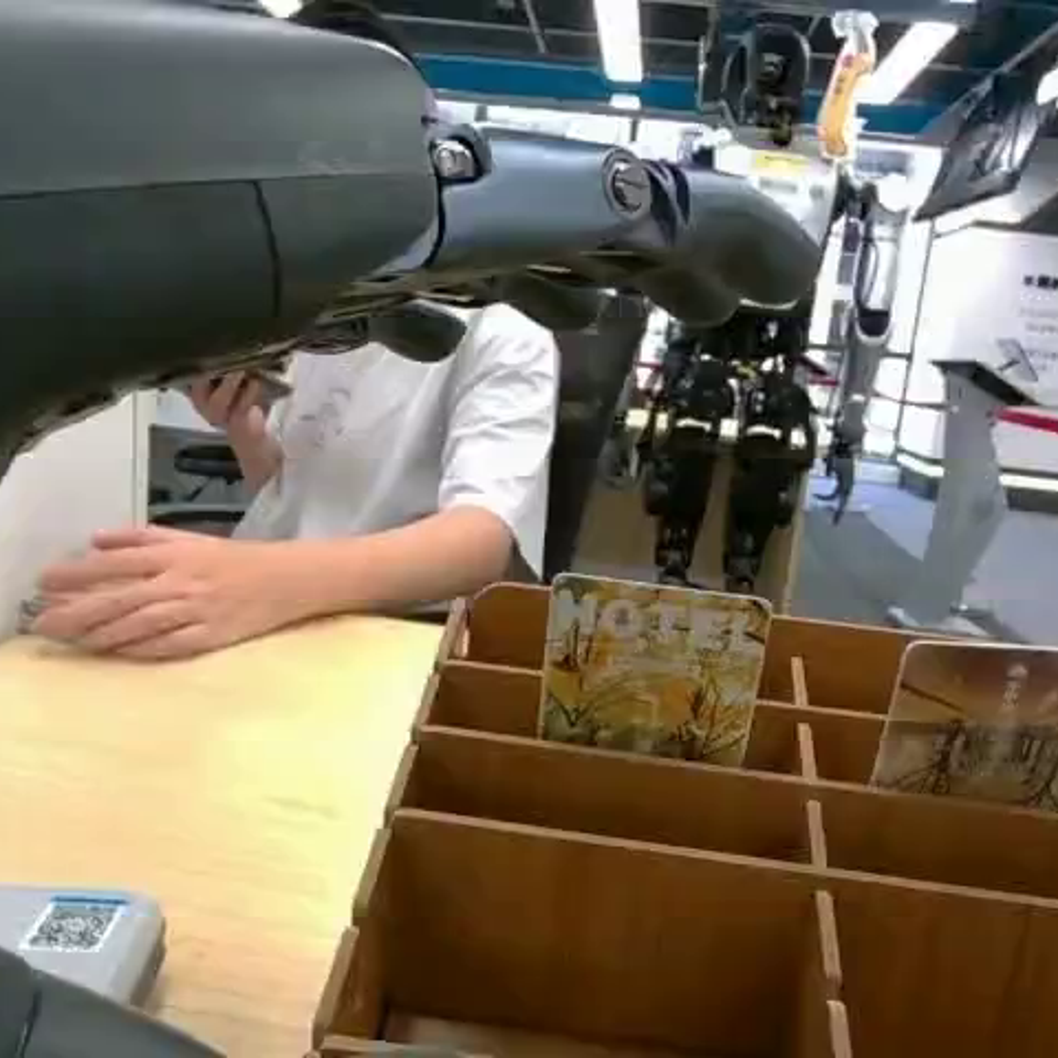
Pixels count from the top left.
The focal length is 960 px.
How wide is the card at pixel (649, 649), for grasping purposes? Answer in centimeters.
It's about 5.4 cm across.
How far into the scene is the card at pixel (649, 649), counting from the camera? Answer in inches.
The camera is 9.6 in from the card at pixel (649, 649).
